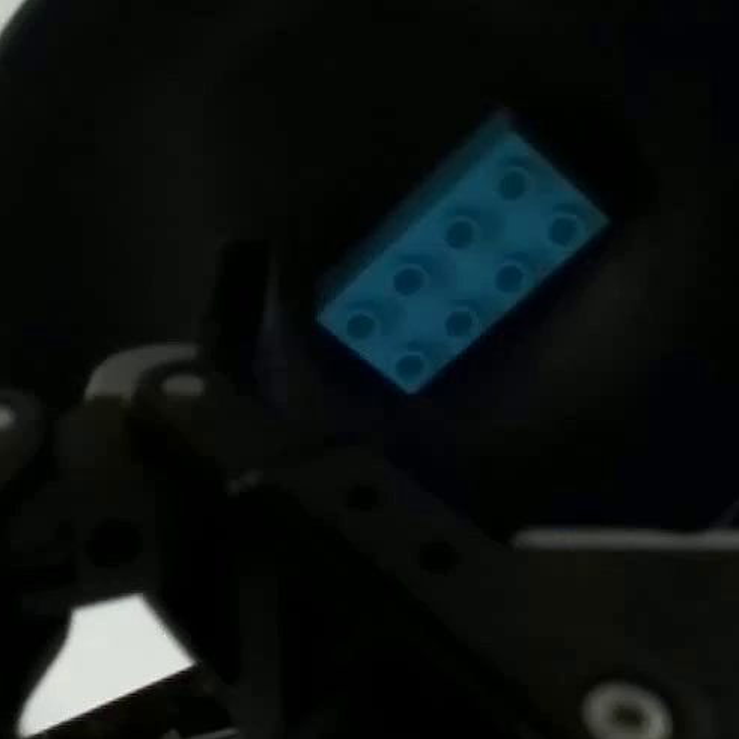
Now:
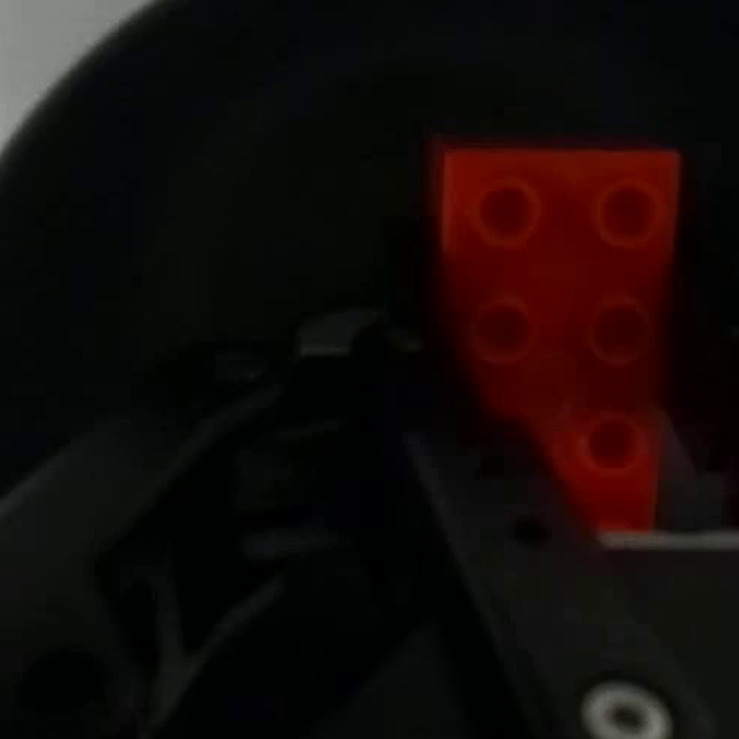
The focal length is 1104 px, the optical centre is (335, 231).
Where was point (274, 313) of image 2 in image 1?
[264, 203]
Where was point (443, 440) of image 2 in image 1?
on the gripper
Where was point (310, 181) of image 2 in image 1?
[291, 90]
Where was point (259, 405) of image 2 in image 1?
on the gripper
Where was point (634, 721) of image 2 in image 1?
on the gripper
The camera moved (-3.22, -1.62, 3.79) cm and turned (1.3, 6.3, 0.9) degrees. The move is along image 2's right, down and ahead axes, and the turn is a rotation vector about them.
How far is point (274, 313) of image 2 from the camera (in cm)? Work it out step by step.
Same point in image 1: (264, 203)
Lens distortion: small
Corrected for the turn = (264, 203) rotated by (-1.3, -6.3, -0.9) degrees = (141, 230)
Disparity in x = 141 - 274 = -133 px
Pixels from centre = 141 - 335 = -194 px
Depth = (focal length * move right - pixels from centre * move ahead) / disparity = (1104 * (-3.22) - (-194) * 3.79) / (-133) = (-3554.88 - (-735.26)) / (-133) = -2819.62 / (-133) = 21.2 cm
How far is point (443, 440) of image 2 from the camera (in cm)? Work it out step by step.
Same point in image 1: it moves with the camera, so can't triangulate
Estimated depth ~ 9.9 cm
